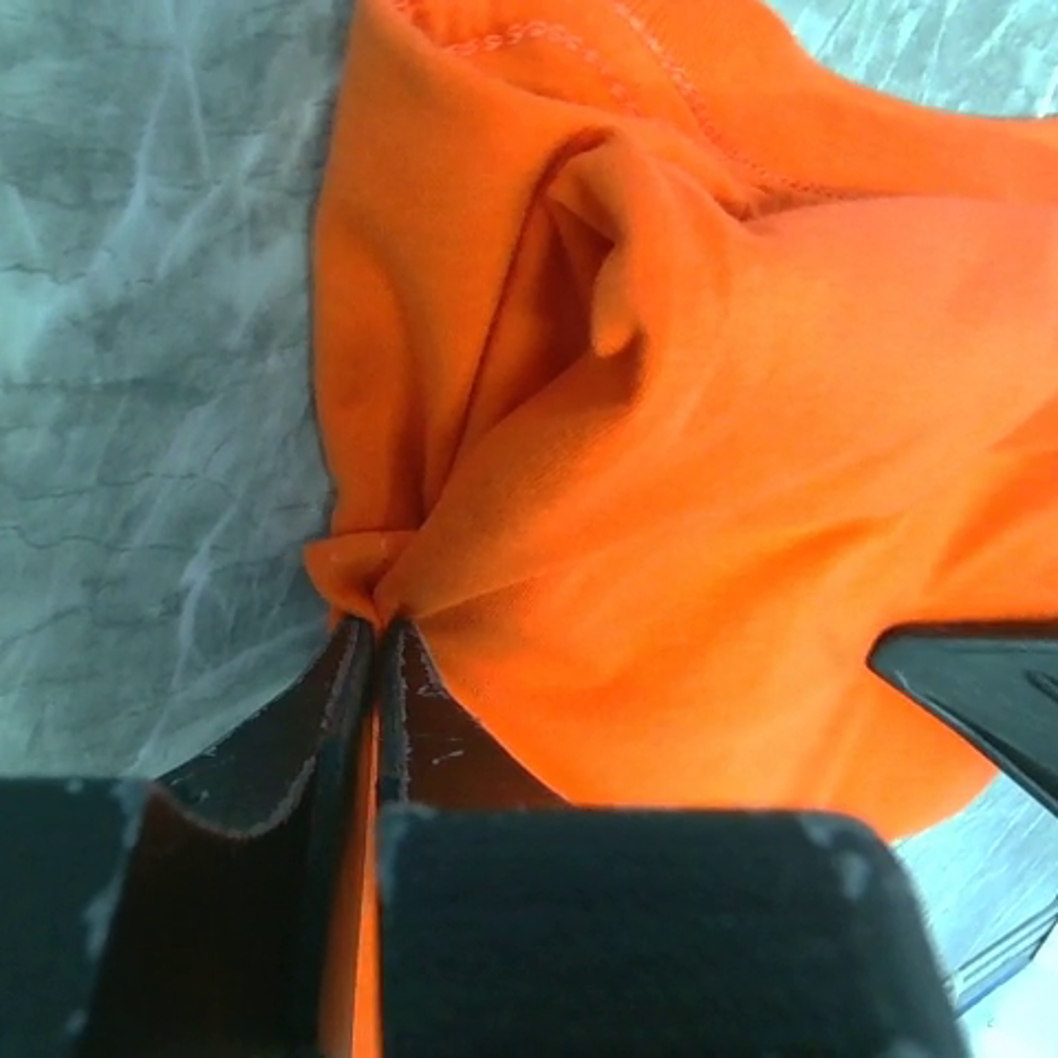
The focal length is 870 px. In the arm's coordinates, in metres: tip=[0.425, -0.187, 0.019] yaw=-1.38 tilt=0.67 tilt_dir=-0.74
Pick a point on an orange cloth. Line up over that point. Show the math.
Orange cloth: at (719, 351)
Where the gripper would land: (364, 620)
Gap right in the picture ~ 0.037 m
Gap up in the picture ~ 0.053 m
Picture right, in the arm's axes = (cos(yaw), sin(yaw)) = (cos(-1.38), sin(-1.38)) = (0.190, -0.982)
Picture up, in the arm's axes = (-sin(yaw), cos(yaw)) = (0.982, 0.190)
Move = gap right * picture right + gap up * picture up = 0.037 * (0.190, -0.982) + 0.053 * (0.982, 0.190) = (0.059, -0.026) m
New position = tip + move = (0.425, -0.187) + (0.059, -0.026) = (0.484, -0.213) m
Distance to move = sqrt(0.059**2 + (-0.026)**2) = 0.064 m
Lined up already (within 0.02 m)? 0.064 >= 0.02, so no
